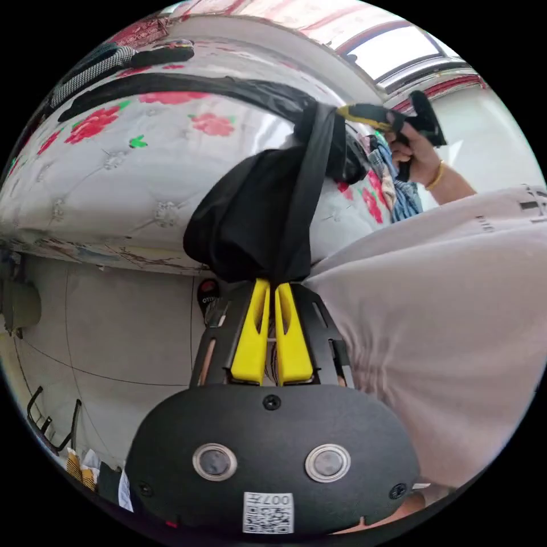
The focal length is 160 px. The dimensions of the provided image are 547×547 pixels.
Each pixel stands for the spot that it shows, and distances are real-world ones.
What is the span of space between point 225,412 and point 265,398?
0.015 meters

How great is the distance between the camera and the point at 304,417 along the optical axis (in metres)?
0.041

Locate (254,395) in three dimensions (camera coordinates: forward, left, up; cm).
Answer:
(4.7, 0.7, -4.2)

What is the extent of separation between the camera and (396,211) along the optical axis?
434 millimetres

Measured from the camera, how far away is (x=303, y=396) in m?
0.047

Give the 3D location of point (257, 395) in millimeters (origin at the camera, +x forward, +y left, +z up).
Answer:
(48, 6, -42)

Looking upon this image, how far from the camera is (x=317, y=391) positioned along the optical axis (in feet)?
0.159

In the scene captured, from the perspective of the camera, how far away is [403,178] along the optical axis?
451 mm

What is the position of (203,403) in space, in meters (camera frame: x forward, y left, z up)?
(0.043, 0.026, -0.045)

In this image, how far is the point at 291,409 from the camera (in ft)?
0.143

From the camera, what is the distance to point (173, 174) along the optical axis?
153mm

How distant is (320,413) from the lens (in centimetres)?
4.2

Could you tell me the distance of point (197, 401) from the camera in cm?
4.3
